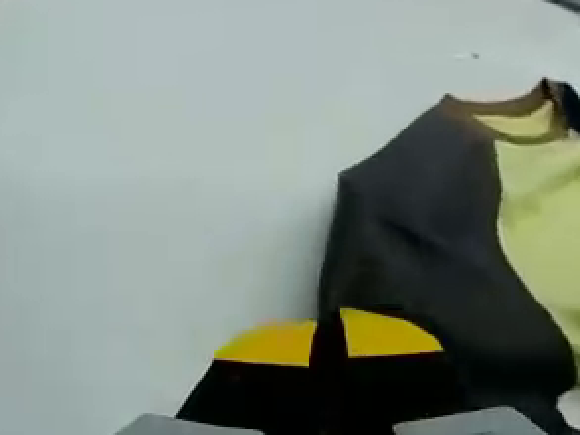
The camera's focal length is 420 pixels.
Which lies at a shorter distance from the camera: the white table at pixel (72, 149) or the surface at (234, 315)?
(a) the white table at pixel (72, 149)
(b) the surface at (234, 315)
b
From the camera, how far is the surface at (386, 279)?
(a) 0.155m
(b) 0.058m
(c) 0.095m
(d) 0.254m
a
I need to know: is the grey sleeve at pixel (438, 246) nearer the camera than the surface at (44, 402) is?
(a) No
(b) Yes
a
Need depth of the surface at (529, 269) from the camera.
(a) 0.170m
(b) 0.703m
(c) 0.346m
a
